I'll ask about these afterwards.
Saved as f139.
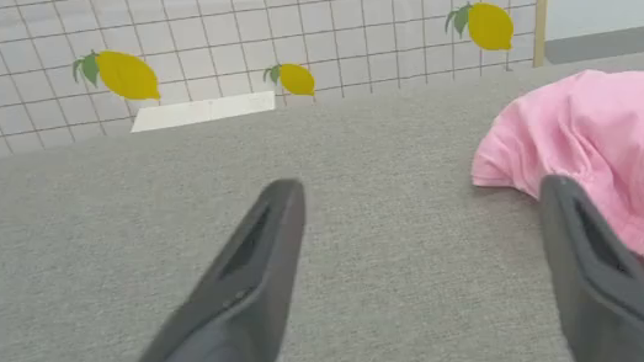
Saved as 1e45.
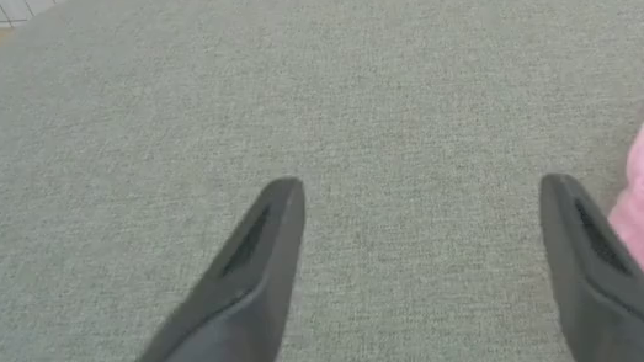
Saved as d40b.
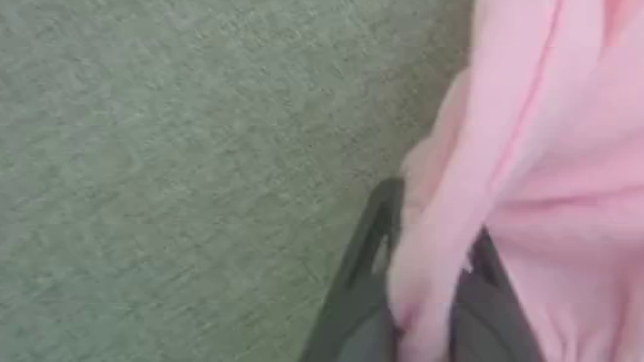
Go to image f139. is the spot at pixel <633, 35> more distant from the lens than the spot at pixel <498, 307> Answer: Yes.
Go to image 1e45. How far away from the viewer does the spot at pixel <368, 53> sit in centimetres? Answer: The spot at pixel <368, 53> sits about 31.0 cm away.
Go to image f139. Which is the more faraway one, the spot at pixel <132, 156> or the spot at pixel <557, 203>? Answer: The more distant is the spot at pixel <132, 156>.
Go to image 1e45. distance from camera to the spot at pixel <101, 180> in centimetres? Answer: It's roughly 28.3 cm from the lens.
